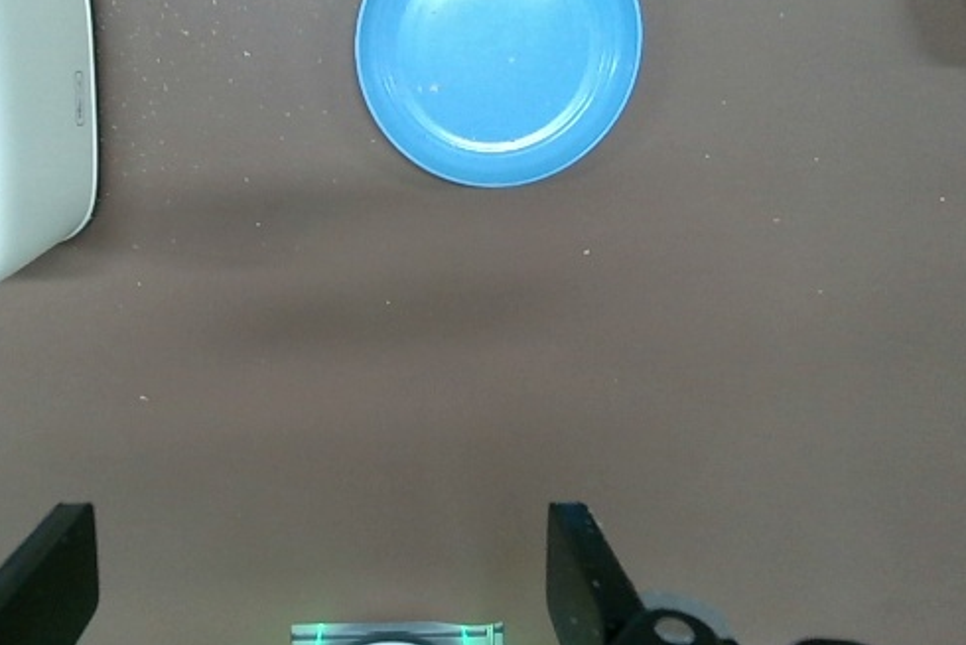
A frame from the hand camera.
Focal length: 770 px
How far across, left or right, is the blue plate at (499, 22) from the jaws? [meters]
0.099 meters to the right
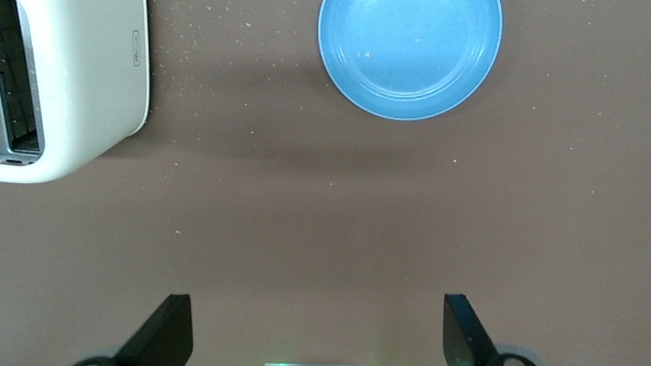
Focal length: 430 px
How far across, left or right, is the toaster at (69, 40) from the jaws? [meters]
0.212 meters to the left
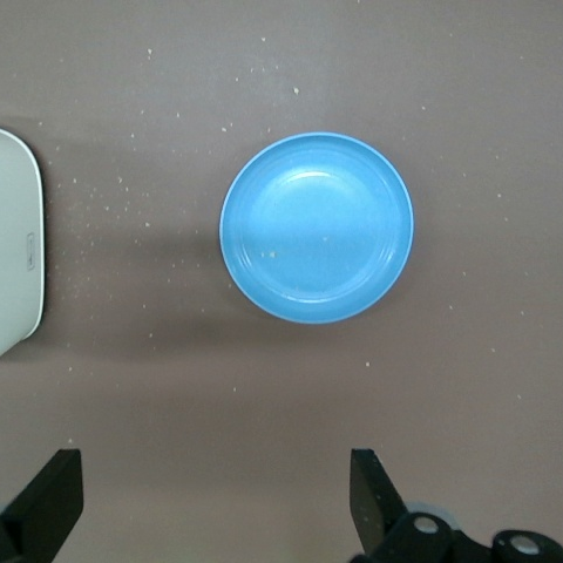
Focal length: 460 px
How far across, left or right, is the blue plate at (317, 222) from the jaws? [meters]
0.084 meters to the right
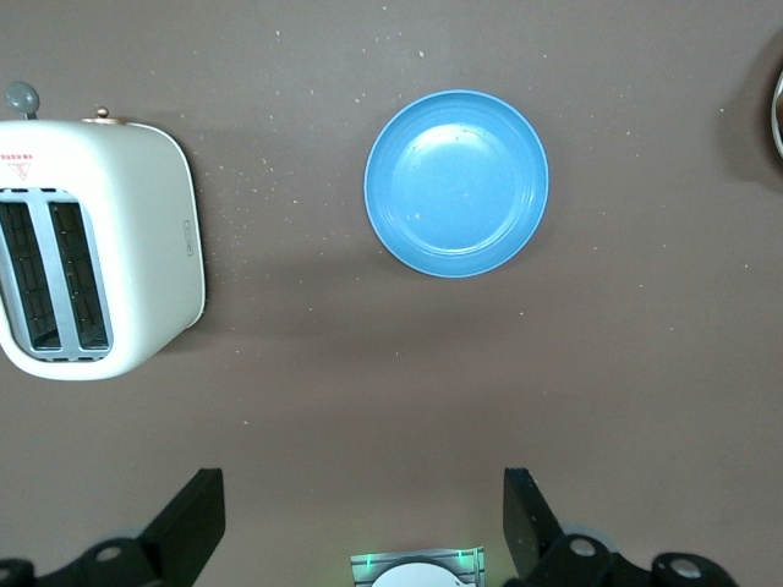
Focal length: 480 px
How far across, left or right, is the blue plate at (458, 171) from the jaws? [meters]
0.078 meters to the right
